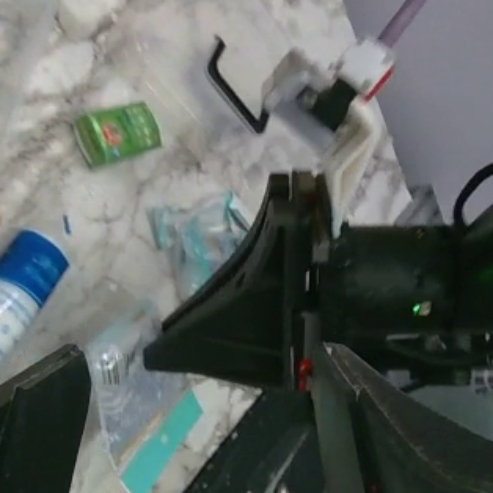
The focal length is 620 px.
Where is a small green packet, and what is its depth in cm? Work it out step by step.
Pixel: (116, 134)
Edges: (112, 109), (124, 157)
Size in pixels = √((124 - 112)² + (157 - 109)²) = 49 px
Physical size ≈ 3.2 cm
Depth = focal length × physical size / size in pixels = 620 × 3.2 / 49 = 40.5 cm
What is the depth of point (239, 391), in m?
0.49
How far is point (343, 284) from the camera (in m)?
0.28
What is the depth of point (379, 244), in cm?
29.3
